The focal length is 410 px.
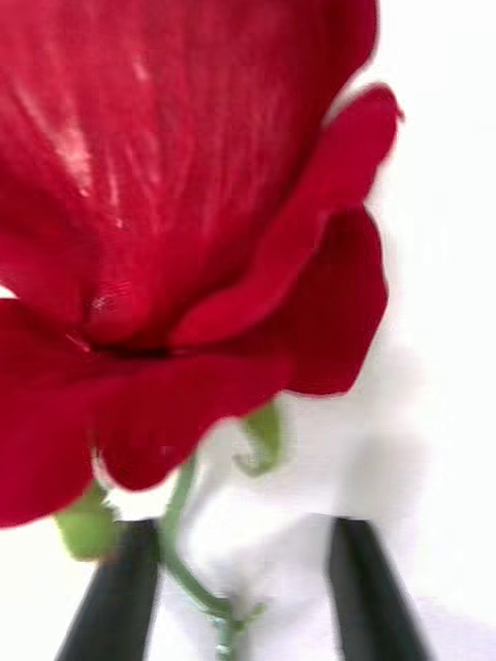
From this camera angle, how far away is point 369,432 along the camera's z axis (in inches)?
3.73

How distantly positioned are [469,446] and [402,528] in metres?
0.025

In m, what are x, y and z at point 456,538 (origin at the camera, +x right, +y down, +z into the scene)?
(0.050, 0.050, 0.096)

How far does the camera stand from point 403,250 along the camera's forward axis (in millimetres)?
88

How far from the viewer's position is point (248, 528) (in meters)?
0.101

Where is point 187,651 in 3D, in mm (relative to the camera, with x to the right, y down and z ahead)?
(-15, 85, 106)

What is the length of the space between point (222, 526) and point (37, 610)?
0.057m

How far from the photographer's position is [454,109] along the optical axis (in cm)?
8.4

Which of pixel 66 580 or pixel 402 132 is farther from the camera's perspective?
pixel 66 580

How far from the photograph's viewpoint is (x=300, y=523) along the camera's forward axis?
0.099 meters

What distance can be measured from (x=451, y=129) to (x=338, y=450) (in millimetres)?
75

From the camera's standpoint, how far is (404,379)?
9.2cm

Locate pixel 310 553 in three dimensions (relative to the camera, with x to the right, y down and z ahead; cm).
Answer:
(1.6, 5.5, 10.0)

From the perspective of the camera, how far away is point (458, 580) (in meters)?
0.097

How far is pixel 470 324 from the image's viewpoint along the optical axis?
3.52 inches

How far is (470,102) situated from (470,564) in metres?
0.105

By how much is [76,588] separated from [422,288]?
0.380 feet

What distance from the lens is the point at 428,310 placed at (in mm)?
90

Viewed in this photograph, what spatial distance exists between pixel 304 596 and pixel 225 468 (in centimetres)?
3.9
